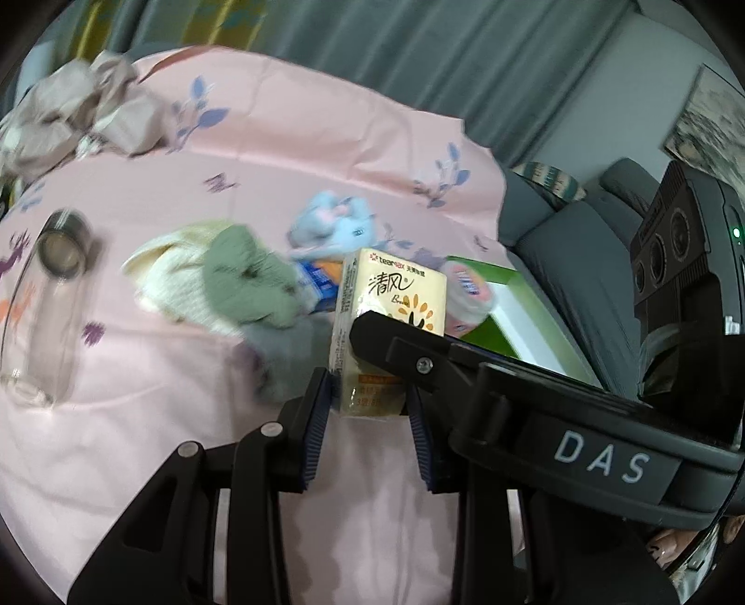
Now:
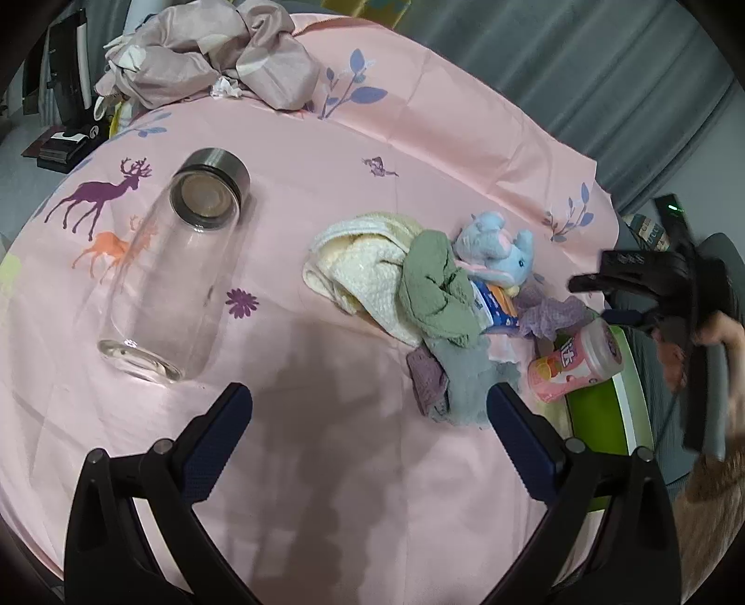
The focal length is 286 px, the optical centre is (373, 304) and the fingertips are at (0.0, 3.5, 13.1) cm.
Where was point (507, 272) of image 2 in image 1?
[339, 244]
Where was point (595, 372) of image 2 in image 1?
[456, 318]
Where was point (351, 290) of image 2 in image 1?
[155, 298]
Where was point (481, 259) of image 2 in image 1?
[314, 240]
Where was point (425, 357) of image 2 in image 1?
[245, 345]
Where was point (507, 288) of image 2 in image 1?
[341, 260]
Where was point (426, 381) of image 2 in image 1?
[247, 367]
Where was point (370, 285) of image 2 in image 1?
[169, 289]
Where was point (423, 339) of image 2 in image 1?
[242, 328]
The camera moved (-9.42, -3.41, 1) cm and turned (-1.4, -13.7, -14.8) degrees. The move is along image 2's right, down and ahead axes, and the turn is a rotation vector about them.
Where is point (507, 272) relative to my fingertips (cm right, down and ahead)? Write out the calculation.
Same point in image 1: (339, 244)
Lens distortion: too large to triangulate
Depth by eye ≈ 30.0 cm
Right of the camera ≈ 15.4 cm
Down from the camera ≈ -3.8 cm
Offset = (right, down, depth) - fingertips = (15.4, -3.8, 30.0) - (0.0, 3.5, 13.1) = (15.4, -7.3, 16.9) cm
Between the fingers? no
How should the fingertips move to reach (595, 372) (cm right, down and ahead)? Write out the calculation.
Same point in image 1: (456, 318)
Lens distortion: too large to triangulate
Depth by eye ≈ 21.2 cm
Right of the camera ≈ 21.9 cm
Down from the camera ≈ 6.6 cm
Offset = (right, down, depth) - fingertips = (21.9, 6.6, 21.2) - (0.0, 3.5, 13.1) = (21.9, 3.1, 8.1) cm
Between the fingers? no
